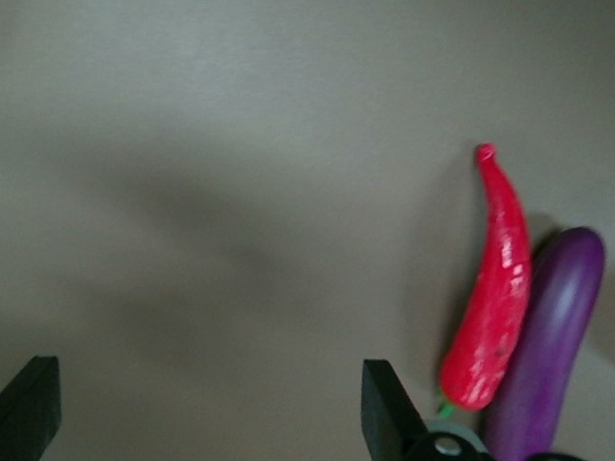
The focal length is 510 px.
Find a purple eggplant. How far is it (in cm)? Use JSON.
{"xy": [521, 423], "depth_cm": 30.4}
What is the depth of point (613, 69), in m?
0.309
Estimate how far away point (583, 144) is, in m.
0.314
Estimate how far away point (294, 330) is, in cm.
31.6
